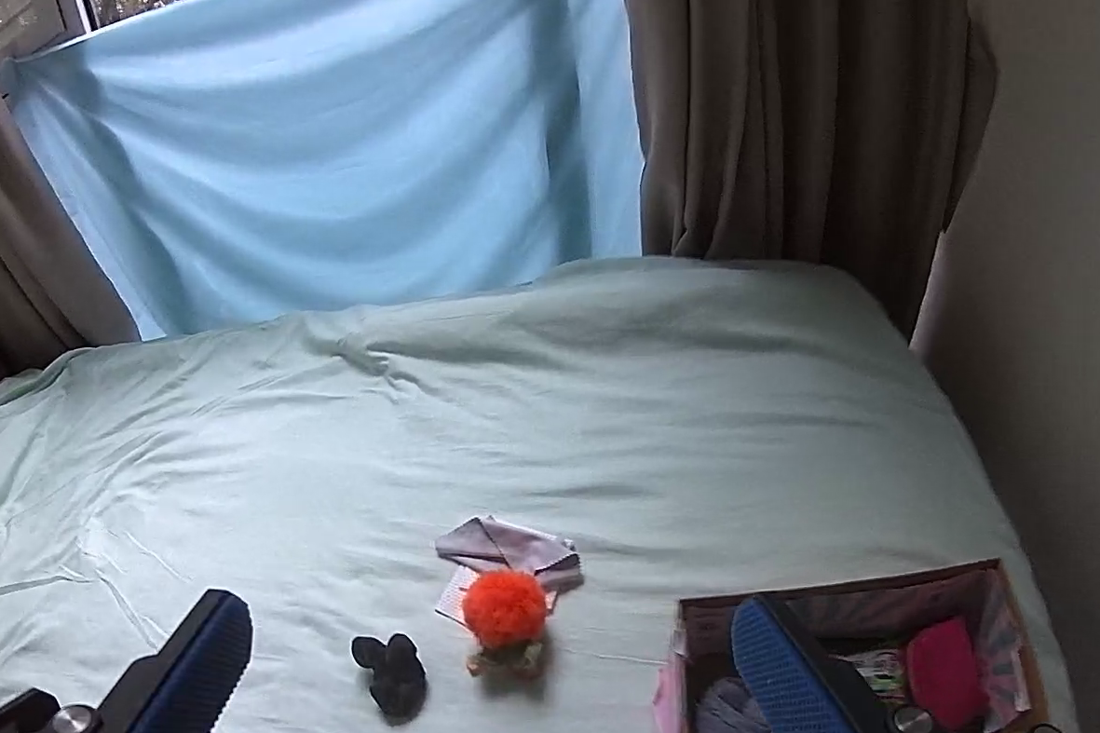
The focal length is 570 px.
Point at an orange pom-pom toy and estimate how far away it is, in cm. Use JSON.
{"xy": [504, 607], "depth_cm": 44.1}
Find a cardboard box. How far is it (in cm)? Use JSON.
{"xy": [887, 607], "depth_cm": 35.7}
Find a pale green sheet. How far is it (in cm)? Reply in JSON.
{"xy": [711, 427], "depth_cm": 58.9}
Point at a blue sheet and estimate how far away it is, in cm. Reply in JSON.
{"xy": [400, 115], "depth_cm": 85.0}
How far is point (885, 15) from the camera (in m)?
0.498
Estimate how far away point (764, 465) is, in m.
0.542
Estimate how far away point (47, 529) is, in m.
0.655
